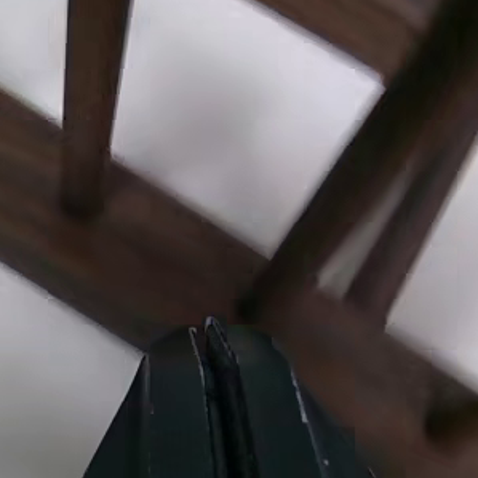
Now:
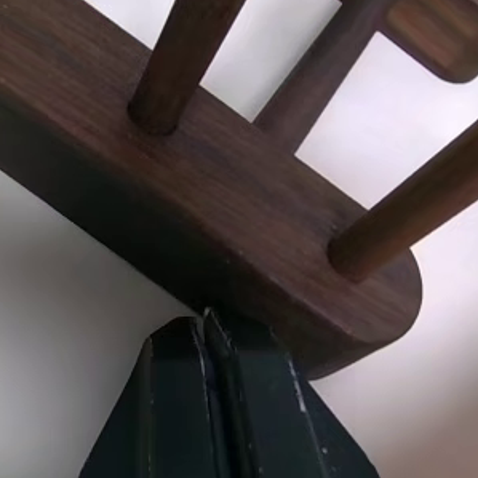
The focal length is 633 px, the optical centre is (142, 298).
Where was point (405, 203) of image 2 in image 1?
on the gripper
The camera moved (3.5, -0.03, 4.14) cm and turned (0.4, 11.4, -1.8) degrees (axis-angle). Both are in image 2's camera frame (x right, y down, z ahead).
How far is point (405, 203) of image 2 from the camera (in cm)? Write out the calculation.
In image 1: it moves with the camera, so can't triangulate
Estimated depth ≈ 7.9 cm
